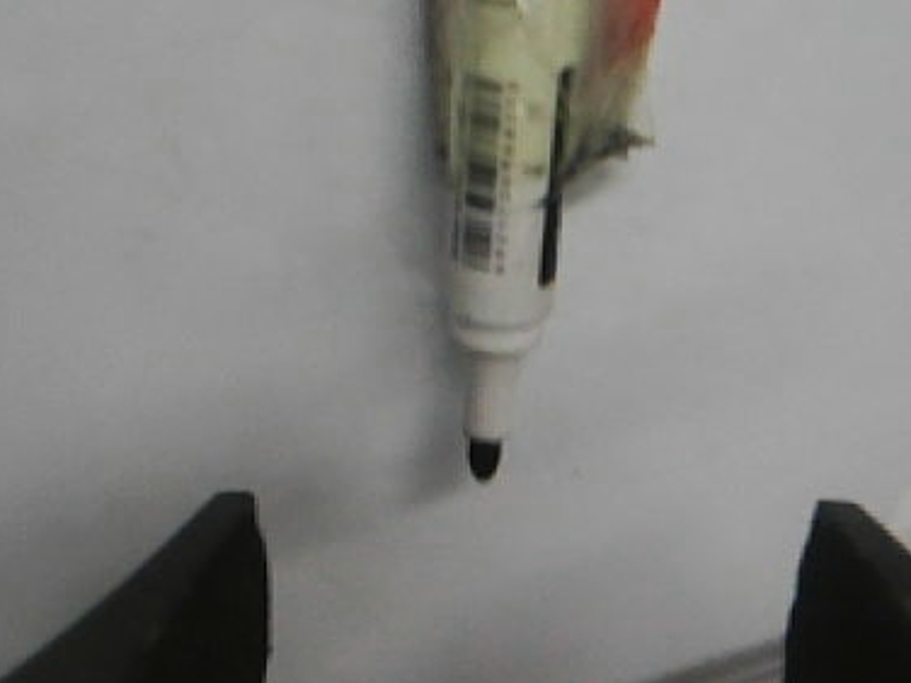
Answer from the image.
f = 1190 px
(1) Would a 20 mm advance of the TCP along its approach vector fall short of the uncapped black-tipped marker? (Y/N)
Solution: Y.
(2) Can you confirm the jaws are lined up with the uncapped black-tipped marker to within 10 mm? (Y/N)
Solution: N.
